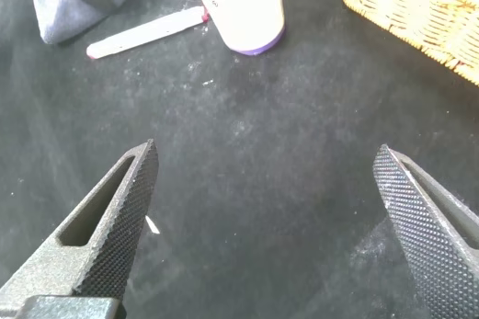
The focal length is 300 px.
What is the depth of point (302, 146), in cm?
25.0
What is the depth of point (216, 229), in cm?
25.3
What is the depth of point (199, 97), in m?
0.298
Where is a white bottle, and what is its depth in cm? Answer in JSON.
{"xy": [248, 19], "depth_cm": 25.2}
